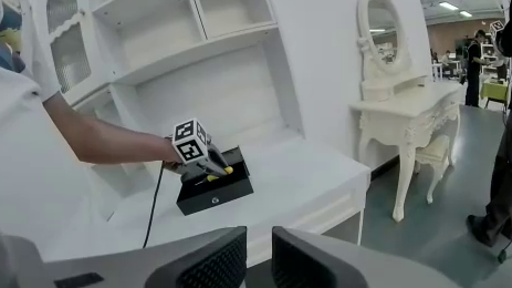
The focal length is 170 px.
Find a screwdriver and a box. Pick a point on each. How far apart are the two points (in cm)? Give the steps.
Screwdriver: pixel (229, 170), depth ~ 50.3 cm
Box: pixel (218, 189), depth ~ 46.6 cm
Difference in the image plane ~ 5.9 cm
Depth difference = 50.3 - 46.6 = 3.7 cm
Distance = sqrt(difference in the image plane**2 + depth difference**2) = sqrt(5.9**2 + 3.7**2) = 7.0 cm
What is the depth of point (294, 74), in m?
0.659
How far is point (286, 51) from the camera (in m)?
0.619
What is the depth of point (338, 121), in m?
1.066
